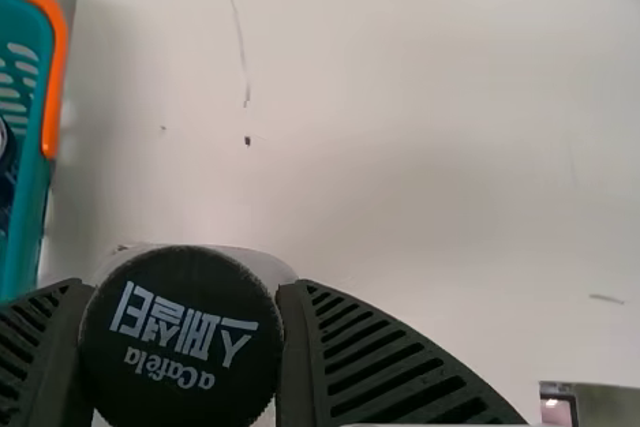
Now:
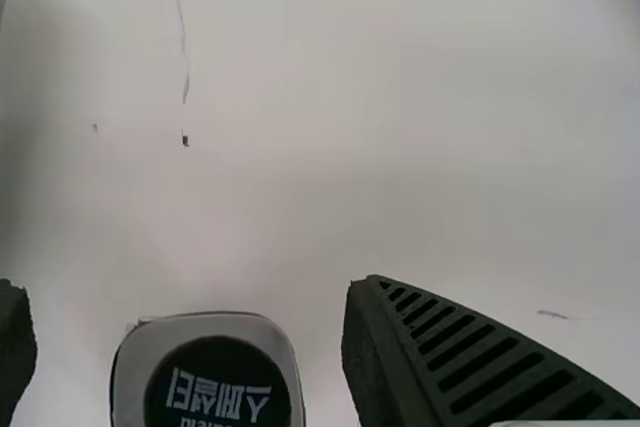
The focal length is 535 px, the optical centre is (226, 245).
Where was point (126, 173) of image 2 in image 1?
[194, 172]
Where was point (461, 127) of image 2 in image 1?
[507, 122]
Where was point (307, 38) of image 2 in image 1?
[358, 41]
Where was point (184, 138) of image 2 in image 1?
[247, 139]
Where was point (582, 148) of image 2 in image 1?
[623, 139]
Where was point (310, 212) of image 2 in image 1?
[367, 205]
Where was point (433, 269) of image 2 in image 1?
[484, 257]
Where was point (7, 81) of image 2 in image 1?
[80, 88]
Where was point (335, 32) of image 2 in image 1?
[383, 34]
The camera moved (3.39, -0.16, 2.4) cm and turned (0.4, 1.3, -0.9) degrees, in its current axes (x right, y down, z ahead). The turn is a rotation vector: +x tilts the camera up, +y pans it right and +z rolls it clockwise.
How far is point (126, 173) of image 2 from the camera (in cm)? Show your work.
Match in image 1: (194, 172)
Lens distortion: small
With the camera's turn undone = (194, 172) rotated by (-0.4, -1.3, 0.9) degrees = (183, 175)
Parallax in x = 183 - 126 = 57 px
Pixels from centre = 183 - 226 = -43 px
Depth = (focal length * move right - pixels from centre * move ahead) / parallax = (535 * 3.39 - (-43) * 2.4) / 57 = (1813.65 - (-103.2)) / 57 = 1916.85 / 57 = 33.6 cm
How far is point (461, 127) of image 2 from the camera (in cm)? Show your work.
Match in image 1: (507, 122)
Lens distortion: small
With the camera's turn undone = (507, 122) rotated by (-0.4, -1.3, 0.9) degrees = (493, 132)
Parallax in x = 493 - 461 = 32 px
Pixels from centre = 493 - 226 = 267 px
Depth = (focal length * move right - pixels from centre * move ahead) / parallax = (535 * 3.39 - 267 * 2.4) / 32 = (1813.65 - 640.8) / 32 = 1172.85 / 32 = 36.7 cm
